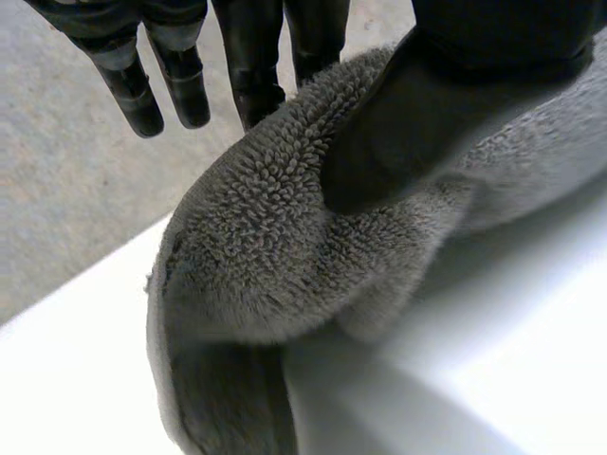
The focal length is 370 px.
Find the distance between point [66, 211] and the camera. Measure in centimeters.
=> About 58.1 centimeters from the camera.
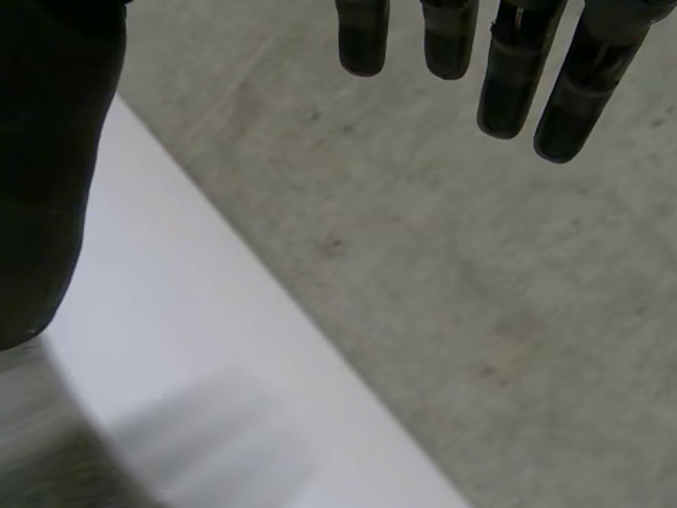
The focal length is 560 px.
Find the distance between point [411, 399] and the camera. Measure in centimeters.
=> About 57.5 centimeters from the camera.
